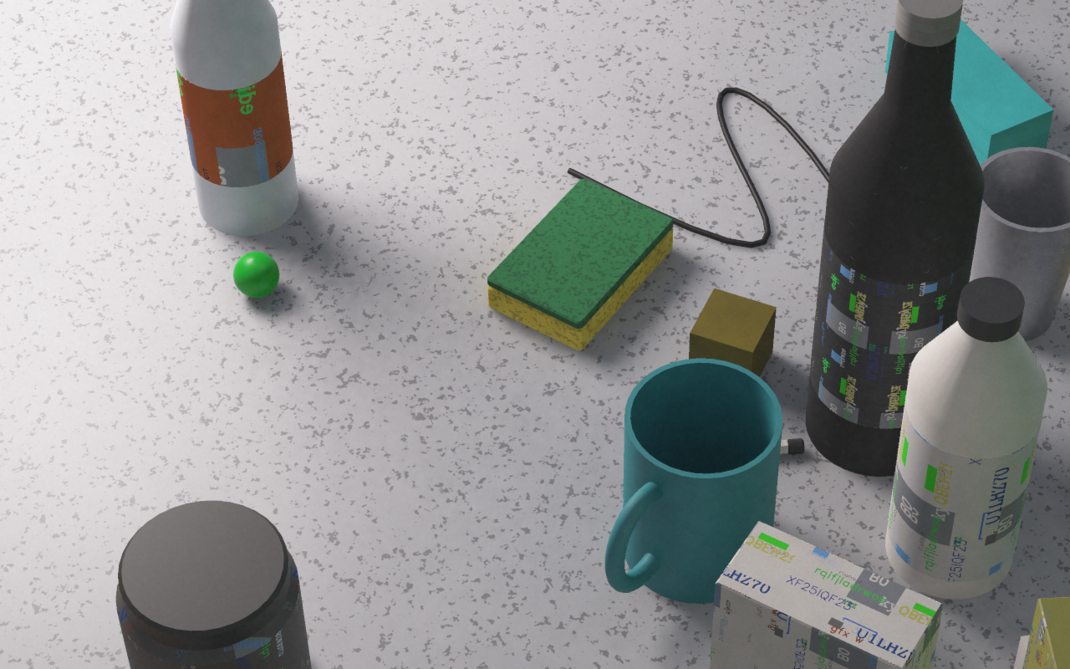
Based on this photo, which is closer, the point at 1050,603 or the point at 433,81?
the point at 1050,603

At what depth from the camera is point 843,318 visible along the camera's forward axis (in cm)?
126.4

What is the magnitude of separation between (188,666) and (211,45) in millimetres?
371

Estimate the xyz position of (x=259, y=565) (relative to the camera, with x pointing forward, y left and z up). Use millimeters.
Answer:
(1181, 131, -110)

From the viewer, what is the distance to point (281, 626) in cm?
118.0

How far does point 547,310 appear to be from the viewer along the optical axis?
54.88 inches

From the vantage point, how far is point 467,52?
1577 mm

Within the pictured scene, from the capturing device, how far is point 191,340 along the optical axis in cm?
141.4

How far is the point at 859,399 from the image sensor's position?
4.257ft

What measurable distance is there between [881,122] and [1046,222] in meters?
0.24

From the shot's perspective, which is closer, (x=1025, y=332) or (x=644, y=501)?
(x=644, y=501)

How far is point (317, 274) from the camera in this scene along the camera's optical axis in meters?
1.45

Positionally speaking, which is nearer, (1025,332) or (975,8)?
(1025,332)

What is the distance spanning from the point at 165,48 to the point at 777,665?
2.236ft

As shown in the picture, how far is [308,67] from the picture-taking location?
1.57 metres

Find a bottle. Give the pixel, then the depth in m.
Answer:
[966, 447], 1.195 m

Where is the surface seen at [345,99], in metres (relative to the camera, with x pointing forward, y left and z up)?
(1.549, 0.118, 0.146)

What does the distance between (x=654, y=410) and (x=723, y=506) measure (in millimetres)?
74
